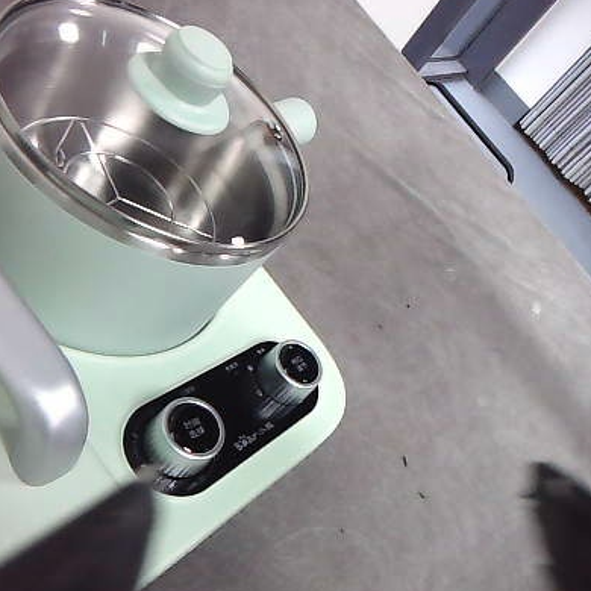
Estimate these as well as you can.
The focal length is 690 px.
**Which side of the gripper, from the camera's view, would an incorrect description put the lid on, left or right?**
Right.

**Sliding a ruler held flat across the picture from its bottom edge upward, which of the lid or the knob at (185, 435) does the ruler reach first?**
The knob.

